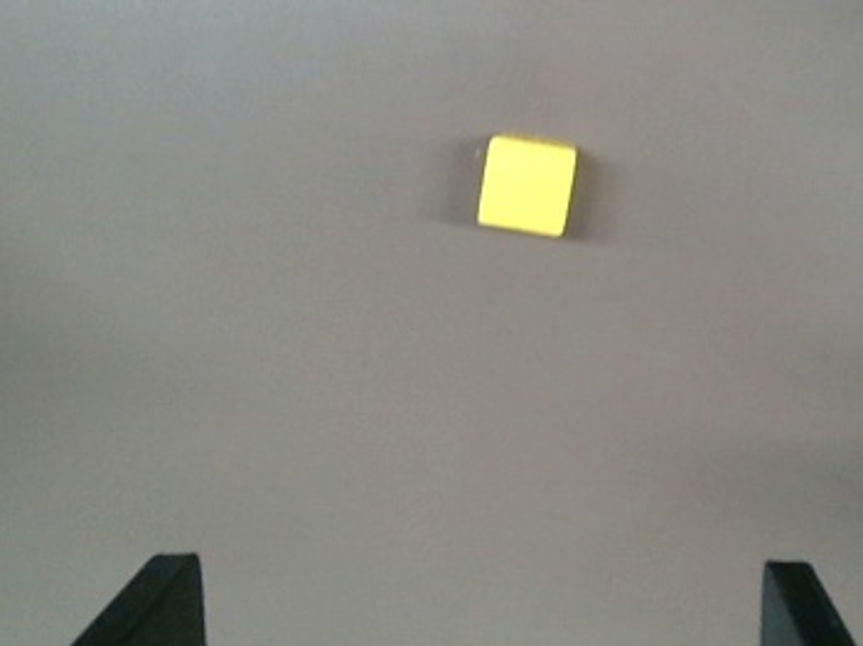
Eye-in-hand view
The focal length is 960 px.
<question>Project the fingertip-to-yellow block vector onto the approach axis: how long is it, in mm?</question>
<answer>Roughly 392 mm.</answer>
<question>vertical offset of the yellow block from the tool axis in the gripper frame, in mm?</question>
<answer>53 mm up.</answer>
